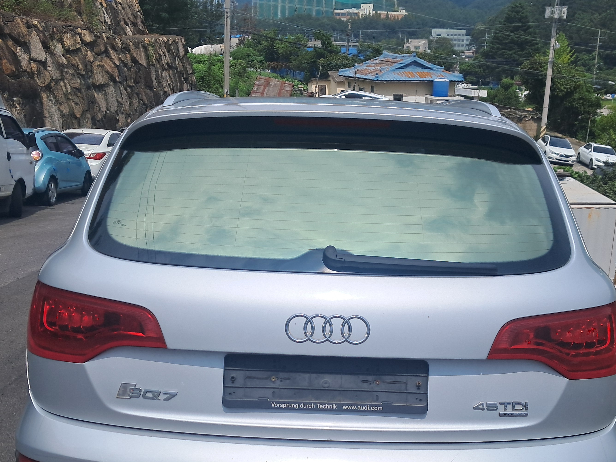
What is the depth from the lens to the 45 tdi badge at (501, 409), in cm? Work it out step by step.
Edge pixels: (473, 408), (528, 408)
Actual span parallel to the image plane ~ 14.8 cm
Apparent span = 528 - 473 = 55 px
Focal length ~ 740 px
Distance from the camera = focal length * actual span / apparent span = 740 * 14.8 / 55 = 199.1 cm
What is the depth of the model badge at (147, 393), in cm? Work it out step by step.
Edge pixels: (118, 390), (177, 393)
Actual span parallel to the image plane ~ 15.9 cm
Apparent span = sqrt((177 - 118)**2 + (393 - 390)**2) = 59 px
Distance from the camera = focal length * actual span / apparent span = 740 * 15.9 / 59 = 199.4 cm
